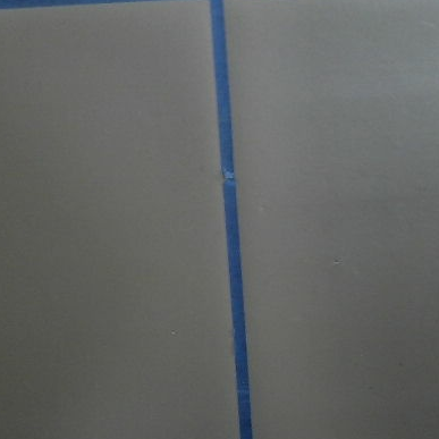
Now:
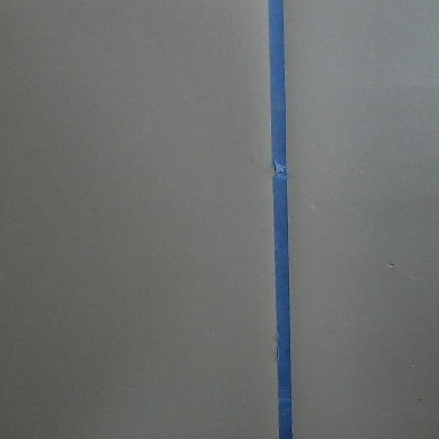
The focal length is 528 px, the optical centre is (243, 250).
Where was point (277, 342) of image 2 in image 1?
[233, 337]
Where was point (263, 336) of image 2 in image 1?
[220, 332]
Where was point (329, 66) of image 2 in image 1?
[270, 81]
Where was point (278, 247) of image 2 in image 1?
[230, 249]
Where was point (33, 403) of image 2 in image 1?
[6, 403]
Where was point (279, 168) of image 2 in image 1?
[228, 175]
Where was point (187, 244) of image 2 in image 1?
[146, 248]
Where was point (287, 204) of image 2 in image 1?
[237, 208]
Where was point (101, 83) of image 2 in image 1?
[62, 103]
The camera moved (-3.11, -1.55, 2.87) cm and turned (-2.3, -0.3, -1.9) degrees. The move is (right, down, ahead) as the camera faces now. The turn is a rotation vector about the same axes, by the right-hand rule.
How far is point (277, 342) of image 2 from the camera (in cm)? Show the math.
Same point in image 1: (233, 337)
Lens distortion: small
Corrected for the turn = (233, 337) rotated by (2.3, 0.3, 1.9) degrees = (233, 315)
Disparity in x = 233 - 277 = -44 px
Pixels from centre = 233 - 243 = -10 px
Depth = (focal length × move right - pixels from centre × move ahead) / disparity = (528 × (-3.11) - (-10) × 2.87) / (-44) = (-1642.08 - (-28.7)) / (-44) = -1613.38 / (-44) = 36.7 cm
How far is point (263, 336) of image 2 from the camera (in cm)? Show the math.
Same point in image 1: (220, 332)
Lens distortion: small
Corrected for the turn = (220, 332) rotated by (2.3, 0.3, 1.9) degrees = (221, 310)
Disparity in x = 221 - 263 = -42 px
Pixels from centre = 221 - 243 = -22 px
Depth = (focal length × move right - pixels from centre × move ahead) / disparity = (528 × (-3.11) - (-22) × 2.87) / (-42) = (-1642.08 - (-63.14)) / (-42) = -1578.94 / (-42) = 37.6 cm
